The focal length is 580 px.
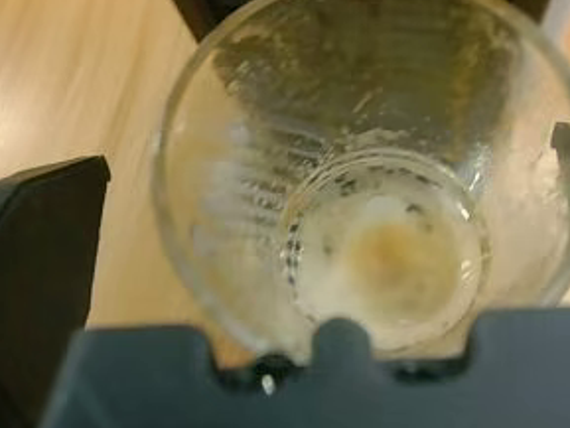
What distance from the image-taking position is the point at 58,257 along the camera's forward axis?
0.101 metres

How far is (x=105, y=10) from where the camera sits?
0.815 feet

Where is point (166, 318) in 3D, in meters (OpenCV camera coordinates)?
(-0.040, 0.035, 0.203)

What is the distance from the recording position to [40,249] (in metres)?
0.096

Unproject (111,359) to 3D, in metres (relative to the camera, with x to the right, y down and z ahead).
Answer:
(-0.016, 0.014, 0.057)

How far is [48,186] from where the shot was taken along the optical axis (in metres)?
0.099

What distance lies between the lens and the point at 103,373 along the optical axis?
5.6 cm

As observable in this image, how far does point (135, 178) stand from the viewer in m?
0.221

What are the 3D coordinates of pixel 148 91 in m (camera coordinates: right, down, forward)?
(-0.053, -0.048, 0.232)

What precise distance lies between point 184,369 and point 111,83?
7.95 inches

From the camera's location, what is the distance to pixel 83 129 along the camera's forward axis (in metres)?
0.232

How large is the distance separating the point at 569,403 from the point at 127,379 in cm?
3.9

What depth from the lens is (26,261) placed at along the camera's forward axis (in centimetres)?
9.2

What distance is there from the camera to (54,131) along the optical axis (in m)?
0.234
